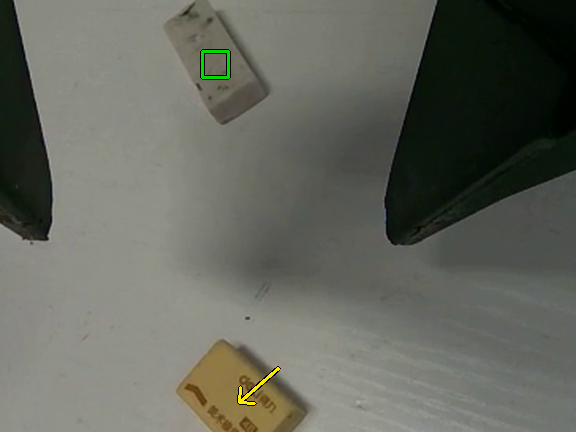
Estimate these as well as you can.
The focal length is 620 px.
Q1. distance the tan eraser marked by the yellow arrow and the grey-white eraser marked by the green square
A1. roughly 12.8 cm

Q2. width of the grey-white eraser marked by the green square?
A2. roughly 2.1 cm

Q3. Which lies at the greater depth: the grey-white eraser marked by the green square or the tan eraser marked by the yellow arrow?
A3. the grey-white eraser

